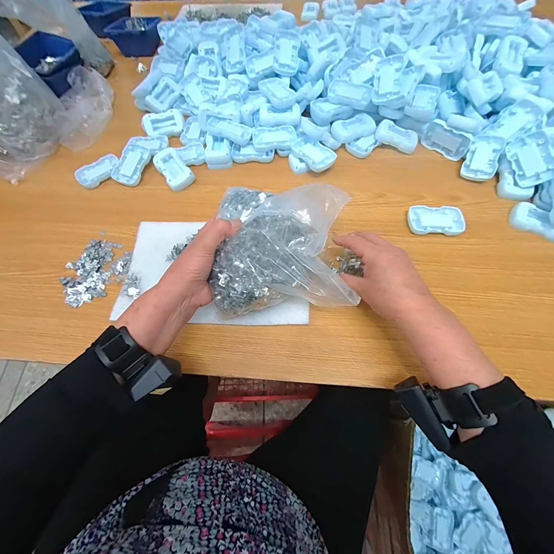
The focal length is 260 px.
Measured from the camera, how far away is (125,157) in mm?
535

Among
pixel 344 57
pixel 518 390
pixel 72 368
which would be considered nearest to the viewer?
pixel 518 390

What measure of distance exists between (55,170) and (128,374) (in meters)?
0.548

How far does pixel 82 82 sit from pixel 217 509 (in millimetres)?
1007

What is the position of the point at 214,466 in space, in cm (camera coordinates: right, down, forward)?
(-8.9, 27.2, 36.5)

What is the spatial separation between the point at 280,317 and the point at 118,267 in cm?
29.6

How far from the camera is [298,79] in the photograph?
0.594 m

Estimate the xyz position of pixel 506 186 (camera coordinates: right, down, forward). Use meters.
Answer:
(0.425, -0.168, 0.472)

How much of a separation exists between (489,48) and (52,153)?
100.6 cm

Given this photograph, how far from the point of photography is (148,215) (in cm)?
50.2

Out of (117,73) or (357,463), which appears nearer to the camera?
(357,463)

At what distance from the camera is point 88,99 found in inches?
25.55

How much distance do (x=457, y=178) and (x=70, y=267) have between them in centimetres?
74.8

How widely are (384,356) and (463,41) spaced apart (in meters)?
0.726

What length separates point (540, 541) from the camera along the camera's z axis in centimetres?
20.4

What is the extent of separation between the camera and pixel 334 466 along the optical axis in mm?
499

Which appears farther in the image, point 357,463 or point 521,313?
point 357,463

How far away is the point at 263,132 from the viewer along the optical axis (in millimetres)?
538

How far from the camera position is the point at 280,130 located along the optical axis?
0.539 meters

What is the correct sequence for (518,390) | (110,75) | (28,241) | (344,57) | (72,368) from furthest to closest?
(110,75) > (344,57) > (28,241) > (72,368) > (518,390)

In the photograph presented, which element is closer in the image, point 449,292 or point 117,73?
point 449,292

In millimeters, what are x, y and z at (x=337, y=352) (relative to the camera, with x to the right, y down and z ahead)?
(87, 108, 366)

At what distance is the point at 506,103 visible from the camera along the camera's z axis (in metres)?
0.512
